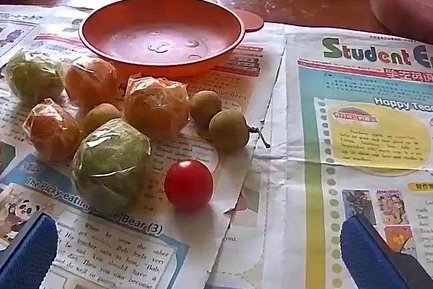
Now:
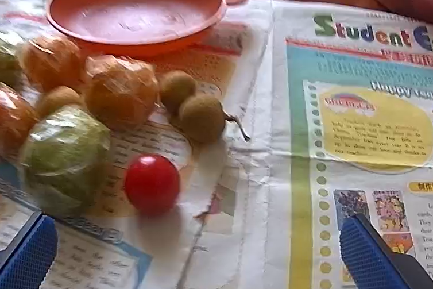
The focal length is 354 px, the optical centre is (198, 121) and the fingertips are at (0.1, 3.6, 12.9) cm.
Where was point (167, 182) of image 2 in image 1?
[203, 183]
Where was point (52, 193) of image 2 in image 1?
[104, 192]
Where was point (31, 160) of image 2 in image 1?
[85, 163]
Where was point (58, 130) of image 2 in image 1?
[107, 138]
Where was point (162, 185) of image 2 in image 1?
[198, 185]
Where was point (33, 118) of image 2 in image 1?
[77, 130]
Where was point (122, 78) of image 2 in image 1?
[159, 95]
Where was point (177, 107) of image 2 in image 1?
[207, 120]
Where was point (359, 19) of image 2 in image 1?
[363, 41]
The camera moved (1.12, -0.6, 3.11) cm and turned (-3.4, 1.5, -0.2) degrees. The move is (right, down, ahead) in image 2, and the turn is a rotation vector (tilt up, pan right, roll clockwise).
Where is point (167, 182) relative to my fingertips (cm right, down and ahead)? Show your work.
Same point in image 1: (203, 183)
Lens distortion: small
Without the rotation = (203, 183) rotated by (3.4, -1.5, 0.2) degrees = (194, 162)
Parallax in x = 194 - 167 = 27 px
Pixels from centre = 194 - 198 = -4 px
Depth = (focal length * move right - pixels from centre * move ahead) / parallax = (354 * 1.12 - (-4) * 3.11) / 27 = (396.48 - (-12.44)) / 27 = 408.92 / 27 = 15.1 cm
Right of the camera = (x - centre x) * depth / focal length = (167 - 198) * 15.1 / 354 = -1.3 cm
Down from the camera = (y - centre y) * depth / focal length = (182 - 121) * 15.1 / 354 = 2.6 cm
From the fingertips = (right, down, depth) - fingertips = (-1.3, 2.6, 15.1) - (0.1, 3.6, 12.9) = (-1.4, -1.0, 2.2) cm
If I closed now, would that point be between the fingertips? no
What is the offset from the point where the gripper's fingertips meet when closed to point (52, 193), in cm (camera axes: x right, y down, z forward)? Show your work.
Same point in image 1: (104, 192)
Lens distortion: too large to triangulate
Depth by eye ≈ 14.3 cm
Right of the camera ≈ -6.4 cm
Down from the camera ≈ 3.2 cm
From the fingertips = (right, down, depth) - fingertips = (-6.4, 3.2, 14.3) - (0.1, 3.6, 12.9) = (-6.5, -0.4, 1.4) cm
If I closed now, would that point be between the fingertips? no
